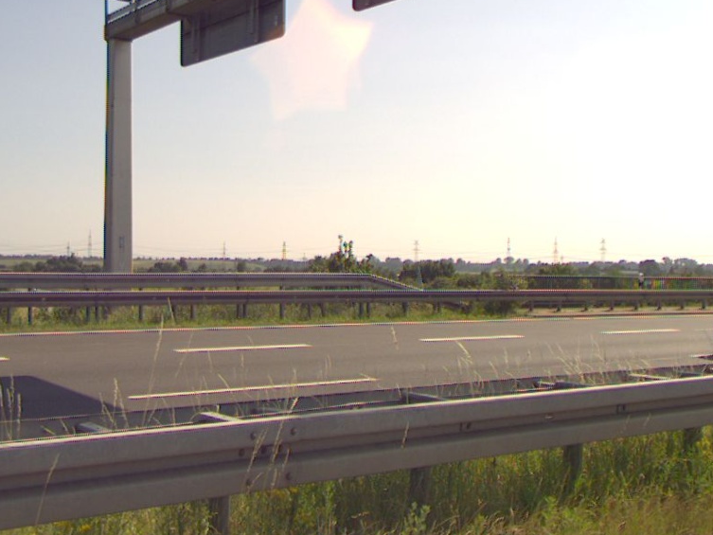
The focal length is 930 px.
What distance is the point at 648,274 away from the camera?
1416 inches

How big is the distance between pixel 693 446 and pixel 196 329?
41.6 ft

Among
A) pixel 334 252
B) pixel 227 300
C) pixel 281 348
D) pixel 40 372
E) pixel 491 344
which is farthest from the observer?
pixel 334 252

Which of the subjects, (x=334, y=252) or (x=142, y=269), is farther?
(x=334, y=252)

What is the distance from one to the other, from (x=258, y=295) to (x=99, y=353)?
28.1 feet

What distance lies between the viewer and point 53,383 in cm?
1081

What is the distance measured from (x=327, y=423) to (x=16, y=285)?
14968 millimetres

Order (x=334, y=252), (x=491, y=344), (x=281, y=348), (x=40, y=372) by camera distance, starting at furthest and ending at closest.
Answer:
(x=334, y=252) → (x=491, y=344) → (x=281, y=348) → (x=40, y=372)

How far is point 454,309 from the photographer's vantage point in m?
26.5

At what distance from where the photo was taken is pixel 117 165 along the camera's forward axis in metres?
20.9

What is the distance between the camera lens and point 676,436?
6.79 meters

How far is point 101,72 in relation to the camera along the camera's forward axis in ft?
68.7

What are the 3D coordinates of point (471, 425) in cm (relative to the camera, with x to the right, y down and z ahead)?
(56, 78, 501)

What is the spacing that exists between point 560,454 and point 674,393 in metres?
0.99

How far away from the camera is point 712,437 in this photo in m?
7.17

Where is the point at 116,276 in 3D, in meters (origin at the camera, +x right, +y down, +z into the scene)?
(-5.20, 0.21, 19.75)

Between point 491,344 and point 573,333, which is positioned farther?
point 573,333

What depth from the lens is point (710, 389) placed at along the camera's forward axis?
259 inches

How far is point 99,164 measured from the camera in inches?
817

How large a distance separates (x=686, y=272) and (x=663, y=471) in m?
32.8

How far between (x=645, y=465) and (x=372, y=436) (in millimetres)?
2311

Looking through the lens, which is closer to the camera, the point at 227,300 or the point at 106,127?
the point at 106,127

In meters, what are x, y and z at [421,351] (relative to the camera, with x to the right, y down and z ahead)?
(1.02, 1.36, 16.29)
